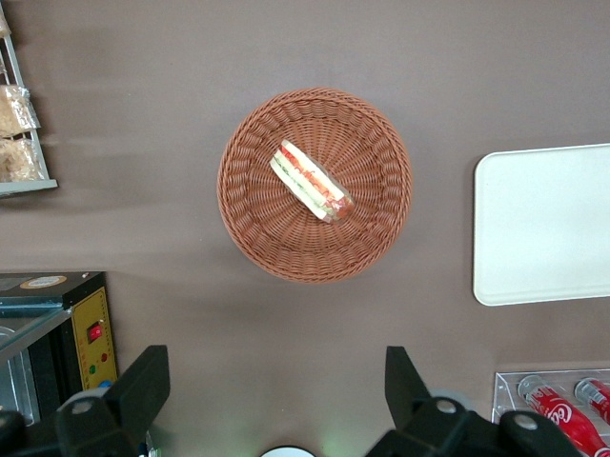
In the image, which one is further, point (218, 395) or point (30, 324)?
point (218, 395)

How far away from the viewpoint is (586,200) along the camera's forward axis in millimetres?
616

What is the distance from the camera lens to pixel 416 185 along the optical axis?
612mm

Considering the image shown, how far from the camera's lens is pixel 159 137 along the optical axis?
592 millimetres

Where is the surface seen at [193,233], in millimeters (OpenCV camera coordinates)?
(-194, 0, 625)

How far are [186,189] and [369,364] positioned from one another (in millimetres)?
447

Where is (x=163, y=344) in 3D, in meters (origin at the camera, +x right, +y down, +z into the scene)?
(-0.260, 0.200, 0.664)

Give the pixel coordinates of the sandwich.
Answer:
(310, 181)

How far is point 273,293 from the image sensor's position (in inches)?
25.47

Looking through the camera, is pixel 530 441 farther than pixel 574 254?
No

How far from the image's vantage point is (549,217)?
62.1cm

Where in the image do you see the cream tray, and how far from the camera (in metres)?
(542, 223), 0.623 metres

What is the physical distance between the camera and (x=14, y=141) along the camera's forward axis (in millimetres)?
550

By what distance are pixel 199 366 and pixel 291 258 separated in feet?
0.894

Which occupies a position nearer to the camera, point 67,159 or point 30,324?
point 30,324

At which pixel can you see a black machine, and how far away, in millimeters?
(57, 323), 508 millimeters

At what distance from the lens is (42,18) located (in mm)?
555

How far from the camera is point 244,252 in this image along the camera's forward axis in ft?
1.891

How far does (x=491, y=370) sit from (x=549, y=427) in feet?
2.236

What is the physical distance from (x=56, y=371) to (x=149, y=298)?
0.168 metres

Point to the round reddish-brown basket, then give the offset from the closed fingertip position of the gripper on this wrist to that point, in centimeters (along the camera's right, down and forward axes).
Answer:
(248, 219), offset (-8.3, -7.5, 43.3)
